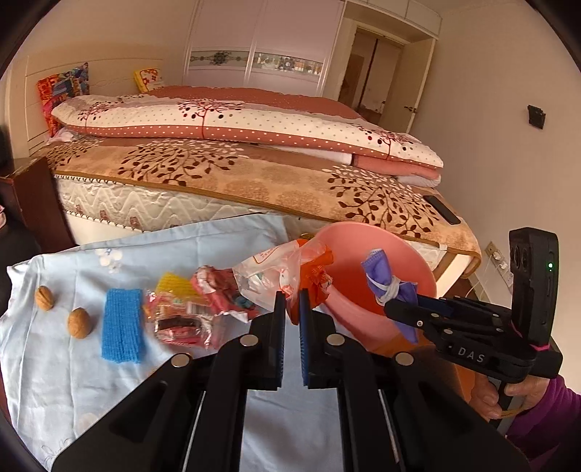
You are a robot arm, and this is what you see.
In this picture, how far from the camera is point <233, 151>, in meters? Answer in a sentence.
The camera is 0.622 m from point <233, 151>.
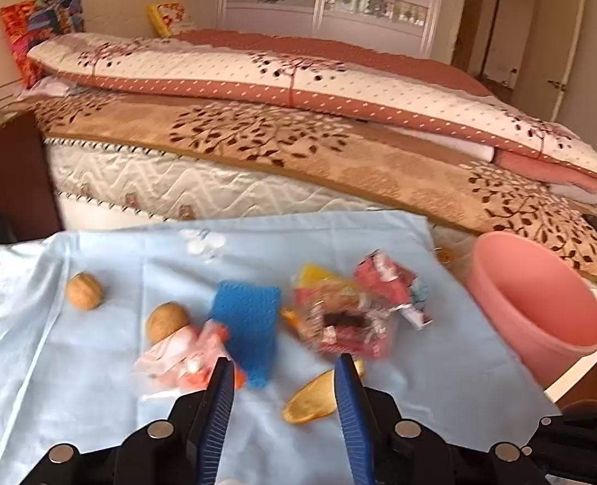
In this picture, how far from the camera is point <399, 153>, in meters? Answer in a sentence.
The camera is 0.664 m from point <399, 153>.
